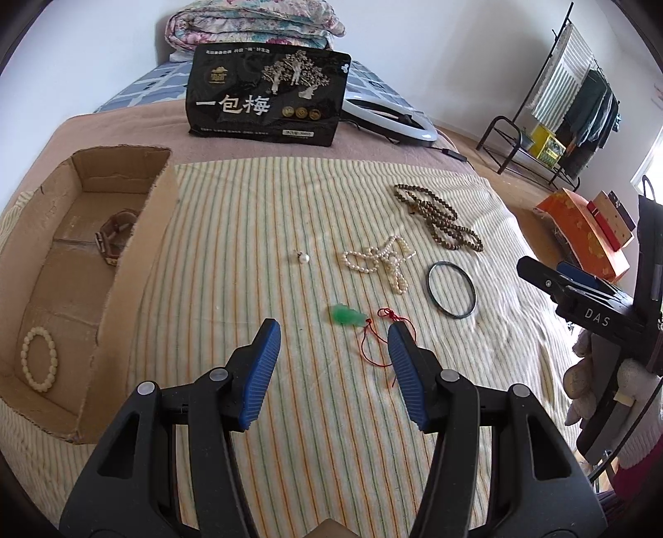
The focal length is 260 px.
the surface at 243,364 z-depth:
8.1 cm
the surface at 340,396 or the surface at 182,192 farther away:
the surface at 182,192
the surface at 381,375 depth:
18.7 cm
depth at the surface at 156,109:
34.9 cm
